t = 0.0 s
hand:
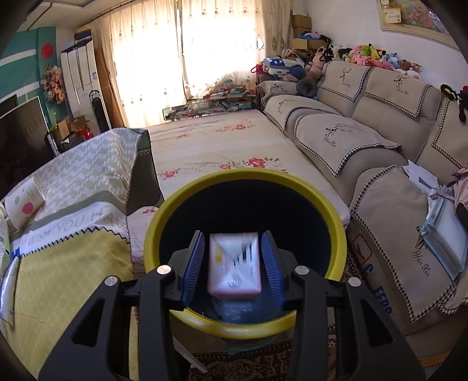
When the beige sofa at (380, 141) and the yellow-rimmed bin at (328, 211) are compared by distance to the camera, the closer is the yellow-rimmed bin.
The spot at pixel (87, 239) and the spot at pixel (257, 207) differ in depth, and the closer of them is the spot at pixel (87, 239).
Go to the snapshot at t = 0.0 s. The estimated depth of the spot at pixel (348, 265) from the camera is 0.746 m.
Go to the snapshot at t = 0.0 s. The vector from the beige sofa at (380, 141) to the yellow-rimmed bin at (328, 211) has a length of 0.973 m.
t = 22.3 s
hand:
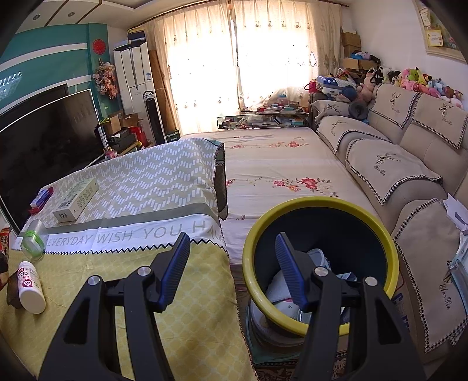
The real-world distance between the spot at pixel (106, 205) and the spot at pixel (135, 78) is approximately 2.528 m.
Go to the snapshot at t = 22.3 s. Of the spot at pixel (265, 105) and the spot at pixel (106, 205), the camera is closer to the spot at pixel (106, 205).
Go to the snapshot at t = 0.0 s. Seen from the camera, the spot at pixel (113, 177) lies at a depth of 0.228 m.
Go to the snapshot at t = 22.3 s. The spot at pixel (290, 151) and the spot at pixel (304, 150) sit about 0.142 m from each other.
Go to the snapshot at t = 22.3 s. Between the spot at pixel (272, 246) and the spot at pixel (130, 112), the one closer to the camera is the spot at pixel (272, 246).
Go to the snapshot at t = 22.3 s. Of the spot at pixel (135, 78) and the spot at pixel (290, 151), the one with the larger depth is the spot at pixel (135, 78).
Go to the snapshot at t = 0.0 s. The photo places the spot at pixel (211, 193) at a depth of 0.277 m.
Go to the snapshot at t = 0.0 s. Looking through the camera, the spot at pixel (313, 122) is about 1.041 m away.
